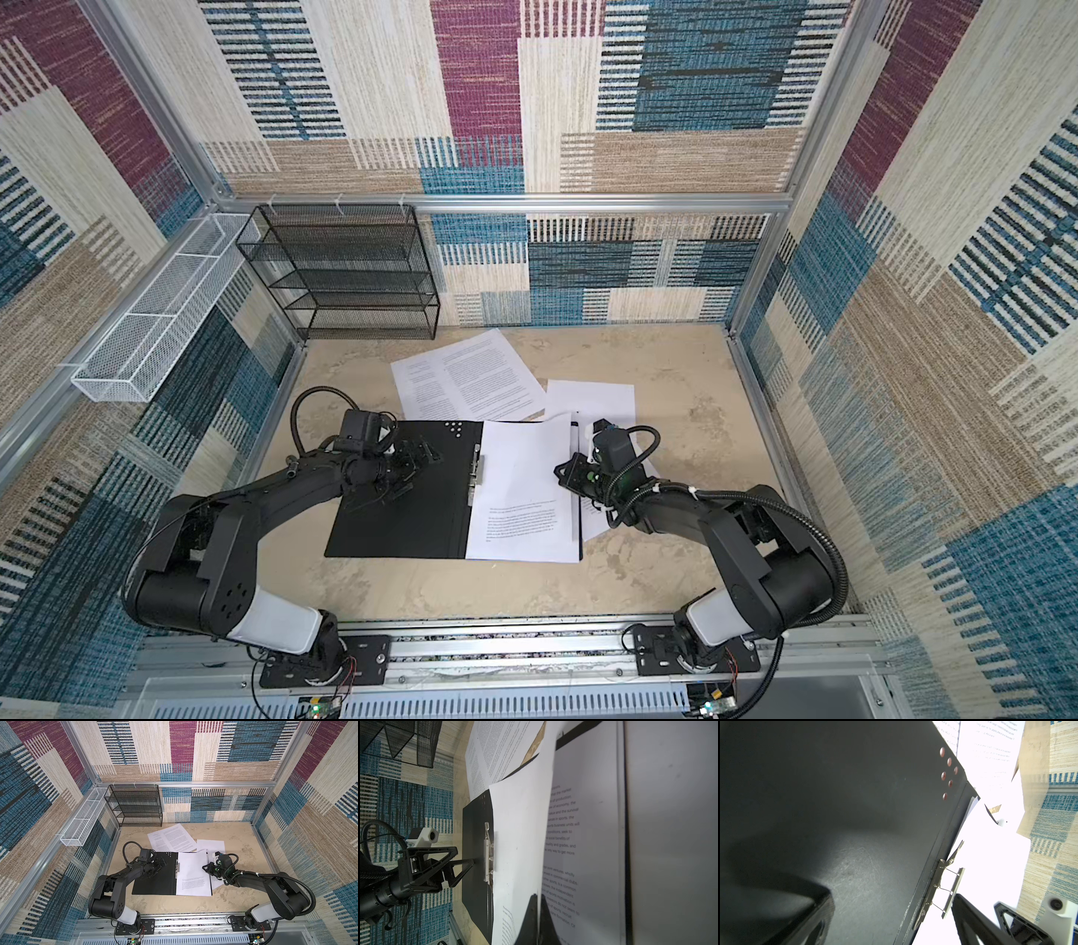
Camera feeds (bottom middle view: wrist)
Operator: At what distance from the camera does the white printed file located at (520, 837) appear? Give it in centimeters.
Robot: 17.9 cm
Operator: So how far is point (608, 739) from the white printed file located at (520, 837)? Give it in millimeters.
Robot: 136 mm
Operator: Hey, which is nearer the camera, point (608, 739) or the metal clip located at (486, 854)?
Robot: point (608, 739)
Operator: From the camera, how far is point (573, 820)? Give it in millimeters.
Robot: 121 mm
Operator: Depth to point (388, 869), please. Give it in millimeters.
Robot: 507 mm
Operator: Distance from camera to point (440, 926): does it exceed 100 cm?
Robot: no
